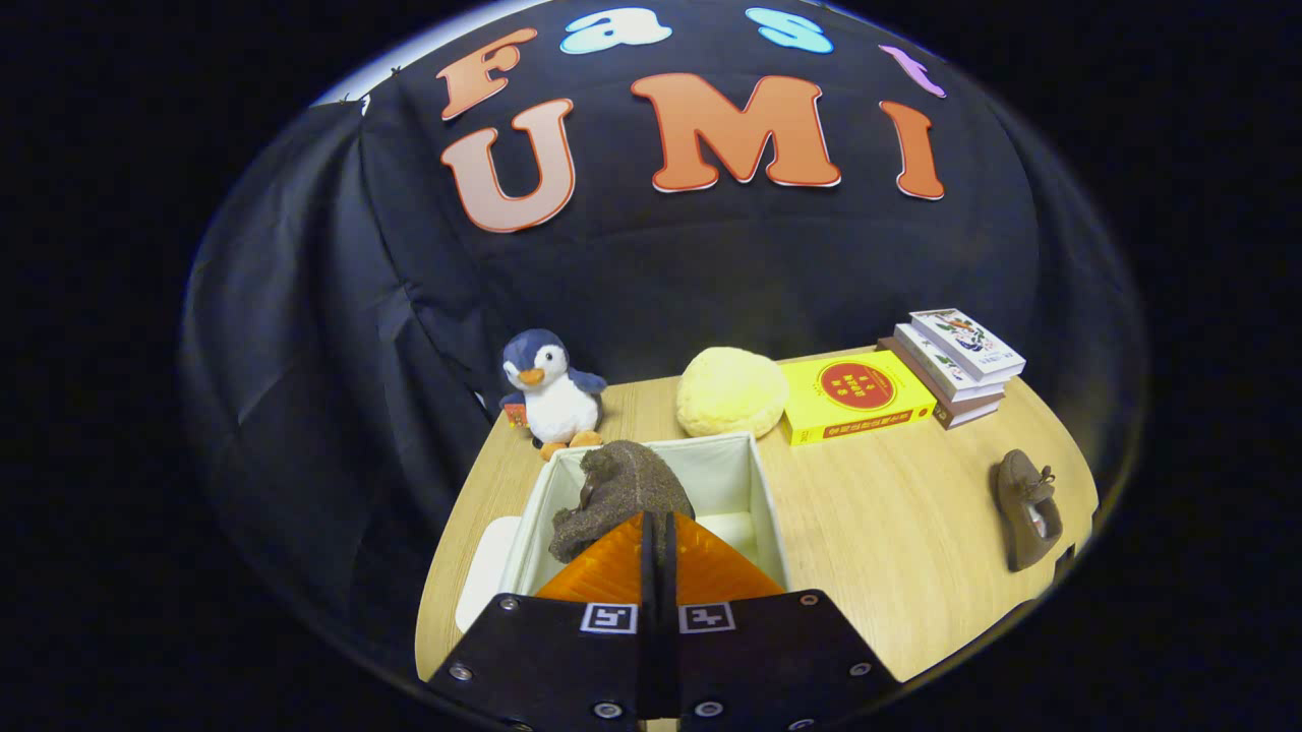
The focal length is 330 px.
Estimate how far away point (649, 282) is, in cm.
62.9
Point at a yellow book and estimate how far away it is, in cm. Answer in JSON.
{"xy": [856, 392], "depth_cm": 45.9}
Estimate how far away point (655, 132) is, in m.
0.43
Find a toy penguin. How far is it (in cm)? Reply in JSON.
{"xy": [563, 389], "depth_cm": 48.0}
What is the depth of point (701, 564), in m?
0.09
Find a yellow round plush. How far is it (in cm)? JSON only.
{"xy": [734, 389], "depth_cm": 41.5}
